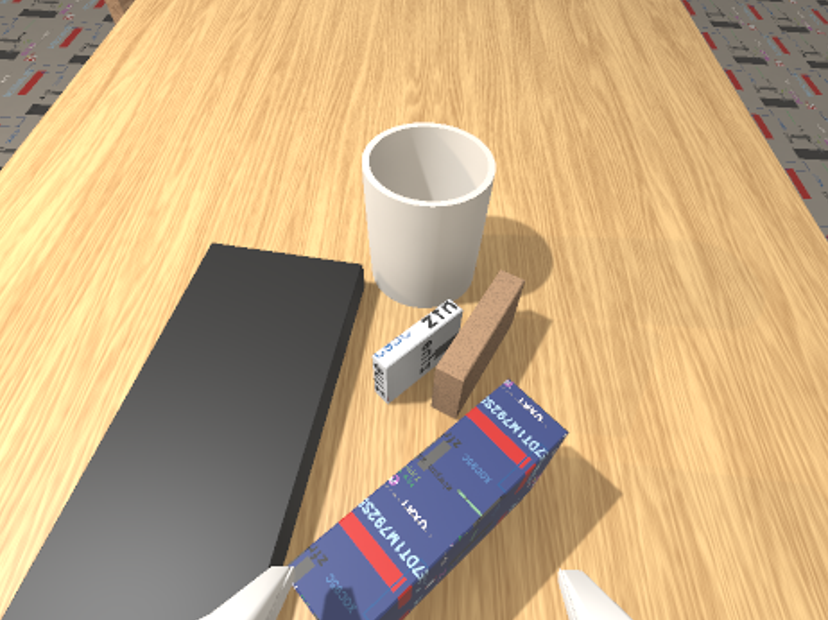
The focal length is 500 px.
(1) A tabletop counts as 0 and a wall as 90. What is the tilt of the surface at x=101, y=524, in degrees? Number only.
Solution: 0
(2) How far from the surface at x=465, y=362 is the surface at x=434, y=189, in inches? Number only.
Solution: 6
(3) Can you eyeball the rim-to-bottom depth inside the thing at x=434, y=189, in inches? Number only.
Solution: 3
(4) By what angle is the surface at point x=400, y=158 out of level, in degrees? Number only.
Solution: 89
